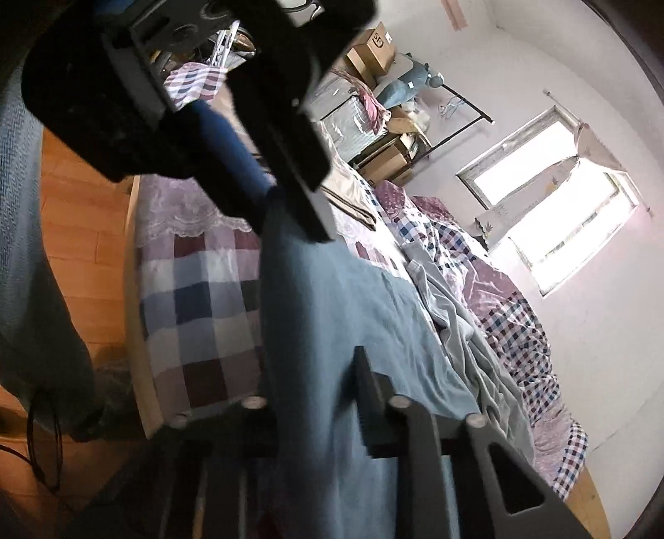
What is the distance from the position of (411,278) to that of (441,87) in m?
1.677

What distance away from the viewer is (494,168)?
4.314 feet

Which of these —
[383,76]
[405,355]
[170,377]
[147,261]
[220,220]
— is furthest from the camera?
[383,76]

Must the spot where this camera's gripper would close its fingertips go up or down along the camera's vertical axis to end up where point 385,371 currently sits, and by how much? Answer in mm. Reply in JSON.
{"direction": "down", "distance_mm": 22}

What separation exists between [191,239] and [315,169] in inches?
5.07

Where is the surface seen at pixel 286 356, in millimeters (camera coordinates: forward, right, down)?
(83, -14, 23)

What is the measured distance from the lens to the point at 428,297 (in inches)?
21.71

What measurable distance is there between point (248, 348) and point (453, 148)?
1852 millimetres

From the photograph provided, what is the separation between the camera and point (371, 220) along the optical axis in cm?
35.5

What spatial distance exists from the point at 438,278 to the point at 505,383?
16.87 inches

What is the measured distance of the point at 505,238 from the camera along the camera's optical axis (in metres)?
1.251

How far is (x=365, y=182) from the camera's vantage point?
0.911 metres

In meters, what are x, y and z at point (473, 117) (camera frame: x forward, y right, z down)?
(1.260, 1.012, -1.184)

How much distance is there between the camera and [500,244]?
1.259 metres

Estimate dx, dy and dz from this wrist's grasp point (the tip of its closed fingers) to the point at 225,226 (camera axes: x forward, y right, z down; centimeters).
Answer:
(4.9, -7.8, -8.3)

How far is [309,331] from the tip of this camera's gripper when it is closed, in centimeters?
5.0

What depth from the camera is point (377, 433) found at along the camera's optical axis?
7.1 centimetres

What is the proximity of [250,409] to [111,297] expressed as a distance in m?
0.618

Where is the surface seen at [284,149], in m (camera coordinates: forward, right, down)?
(0.062, -0.012, -0.038)

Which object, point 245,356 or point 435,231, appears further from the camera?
point 435,231

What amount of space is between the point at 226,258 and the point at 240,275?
0.016 m

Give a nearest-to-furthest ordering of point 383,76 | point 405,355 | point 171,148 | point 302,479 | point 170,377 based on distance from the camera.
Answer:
point 171,148, point 302,479, point 170,377, point 405,355, point 383,76

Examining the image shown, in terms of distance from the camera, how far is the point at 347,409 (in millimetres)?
104

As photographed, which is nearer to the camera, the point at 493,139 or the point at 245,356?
the point at 245,356

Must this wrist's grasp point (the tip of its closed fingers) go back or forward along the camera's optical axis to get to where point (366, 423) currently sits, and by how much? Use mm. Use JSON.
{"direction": "back", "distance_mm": 53}

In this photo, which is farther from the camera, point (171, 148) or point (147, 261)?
point (147, 261)

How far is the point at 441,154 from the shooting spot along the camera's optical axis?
1.459 m
